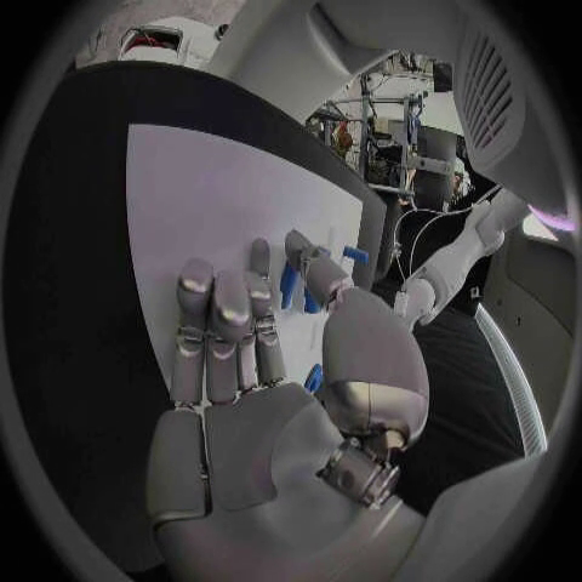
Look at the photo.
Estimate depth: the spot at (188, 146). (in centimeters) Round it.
That's 7 centimetres.
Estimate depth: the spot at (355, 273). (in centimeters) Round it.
That's 40 centimetres.
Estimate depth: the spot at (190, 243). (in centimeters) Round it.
That's 9 centimetres.
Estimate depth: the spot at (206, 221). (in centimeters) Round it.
That's 10 centimetres.
